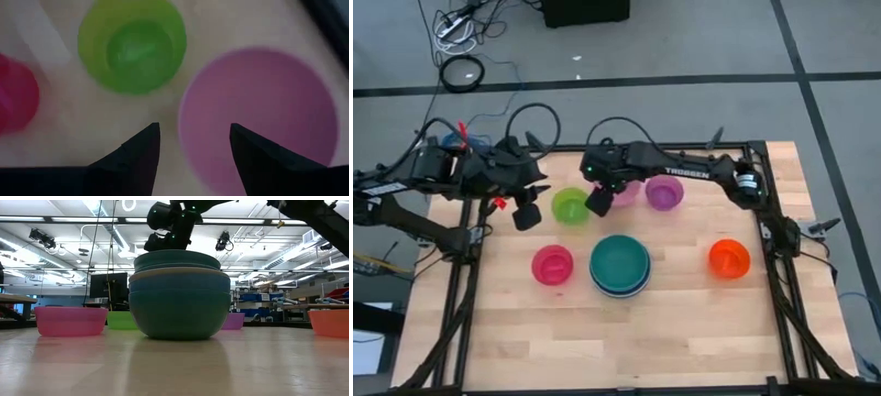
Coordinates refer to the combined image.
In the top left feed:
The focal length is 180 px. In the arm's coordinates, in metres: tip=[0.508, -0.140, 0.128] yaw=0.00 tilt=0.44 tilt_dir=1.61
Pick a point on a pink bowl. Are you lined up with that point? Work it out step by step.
Pink bowl: pixel (261, 114)
Going straight down, the gripper lands at: (187, 123)
Error right in the picture ≈ 0.092 m
Error up in the picture ≈ 0.010 m
Picture right, in the arm's axes = (cos(yaw), sin(yaw)) = (cos(0.00), sin(0.00)) = (1.000, 0.000)
Picture up, in the arm's axes = (-sin(yaw), cos(yaw)) = (0.000, 1.000)
Move = error right * picture right + error up * picture up = 0.092 * (1.000, 0.000) + 0.010 * (0.000, 1.000) = (0.092, 0.010) m
Target = tip + move = (0.508, -0.140) + (0.092, 0.010) = (0.600, -0.130) m
Distance to move = sqrt(0.092^2 + 0.010^2) = 0.093 m
Lined up (within 0.02 m)? 0.093 >= 0.02, so no
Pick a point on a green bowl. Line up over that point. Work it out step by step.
Green bowl: pixel (131, 46)
Going straight down, the gripper lands at: (187, 123)
Error right in the picture ≈ -0.073 m
Error up in the picture ≈ 0.099 m
Picture right, in the arm's axes = (cos(yaw), sin(yaw)) = (cos(0.00), sin(0.00)) = (1.000, 0.000)
Picture up, in the arm's axes = (-sin(yaw), cos(yaw)) = (0.000, 1.000)
Move = error right * picture right + error up * picture up = -0.073 * (1.000, 0.000) + 0.099 * (0.000, 1.000) = (-0.073, 0.099) m
Target = tip + move = (0.508, -0.140) + (-0.073, 0.099) = (0.435, -0.041) m
Distance to move = sqrt((-0.073)^2 + 0.099^2) = 0.123 m
Lined up already (within 0.02 m)? 0.123 >= 0.02, so no
